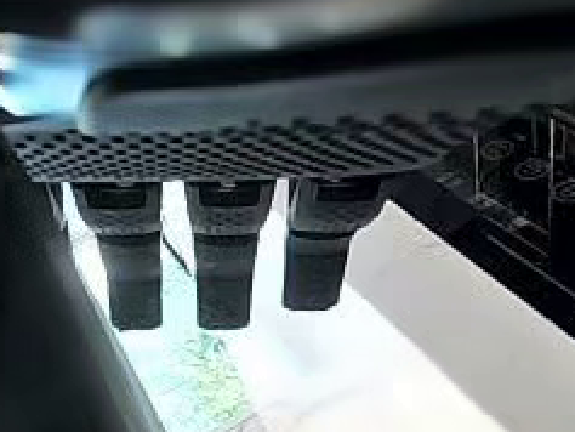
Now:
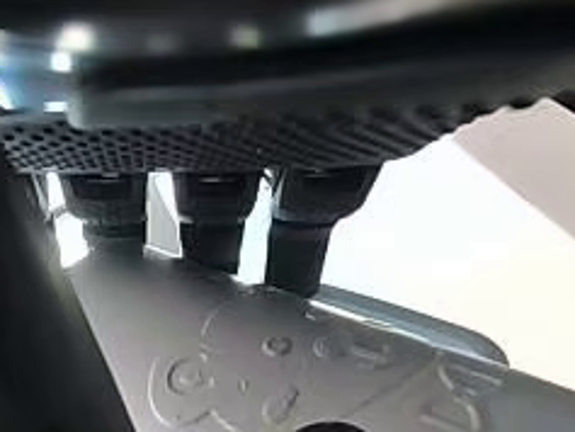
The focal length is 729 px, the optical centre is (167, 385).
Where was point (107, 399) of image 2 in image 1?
on the gripper
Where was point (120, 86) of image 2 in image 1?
on the gripper
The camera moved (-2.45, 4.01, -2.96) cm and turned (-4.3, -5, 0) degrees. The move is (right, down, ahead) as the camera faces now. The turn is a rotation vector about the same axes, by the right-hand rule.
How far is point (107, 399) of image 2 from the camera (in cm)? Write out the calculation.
Match in image 1: it moves with the camera, so can't triangulate
Depth by eye ≈ 6.0 cm
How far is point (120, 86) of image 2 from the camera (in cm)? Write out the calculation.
Match in image 1: it moves with the camera, so can't triangulate
Depth by eye ≈ 5.4 cm
